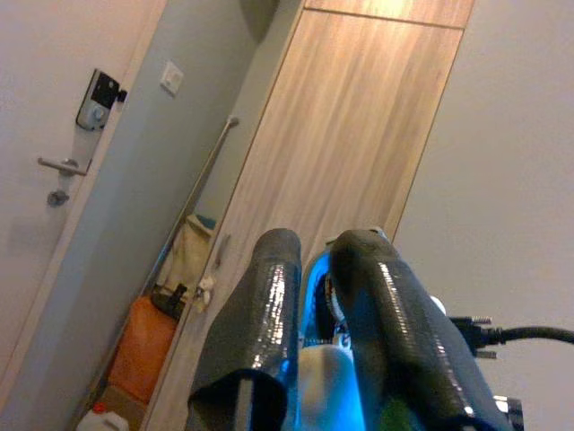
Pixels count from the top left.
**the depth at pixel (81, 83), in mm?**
929 mm

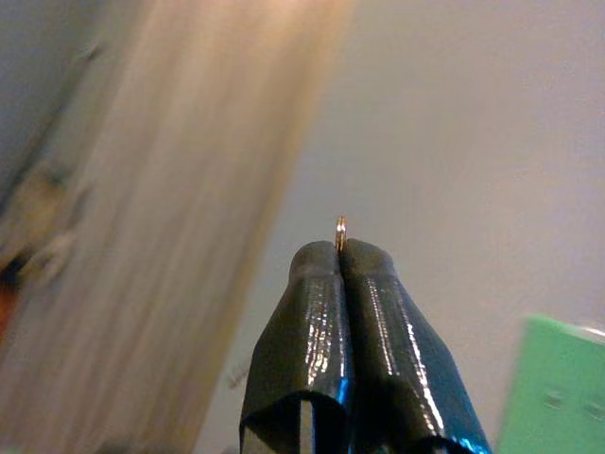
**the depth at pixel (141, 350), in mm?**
847 mm

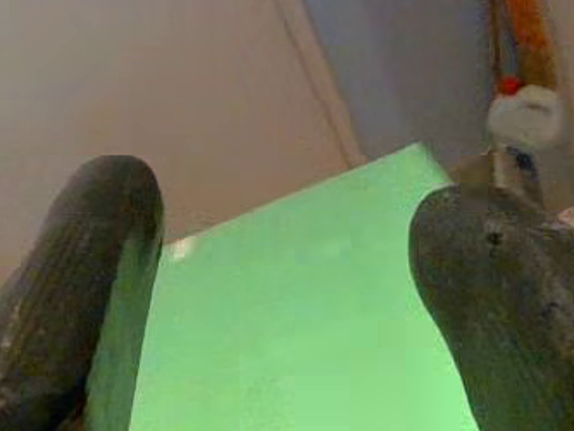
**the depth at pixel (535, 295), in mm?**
71 mm

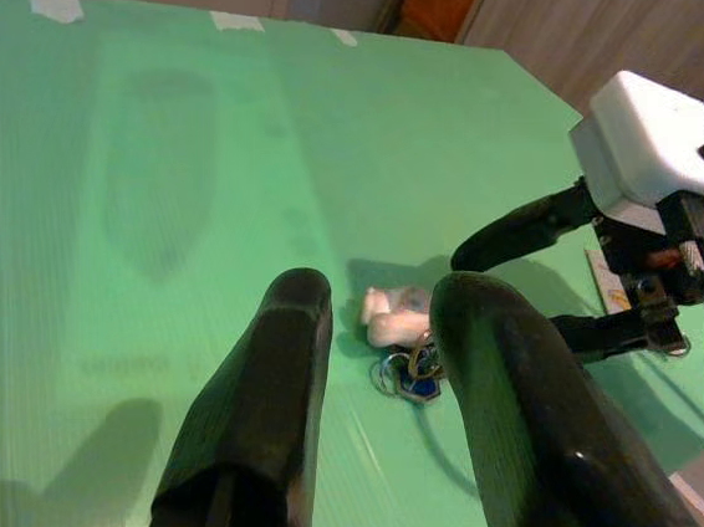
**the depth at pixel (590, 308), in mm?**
320 mm

